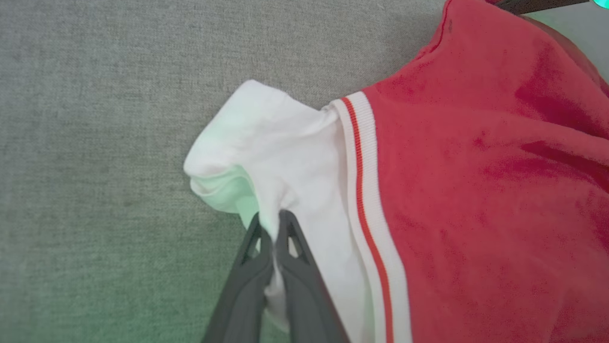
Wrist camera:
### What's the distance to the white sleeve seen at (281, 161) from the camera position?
Approximately 12.3cm

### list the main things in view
red and white garment, grey fabric surface, dark gripper jaws

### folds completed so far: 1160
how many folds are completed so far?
1160 folds

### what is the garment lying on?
The garment is lying on a grey fabric surface.

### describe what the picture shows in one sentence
A dark gripper is at the white part of a red and white garment spread on a grey fabric surface.

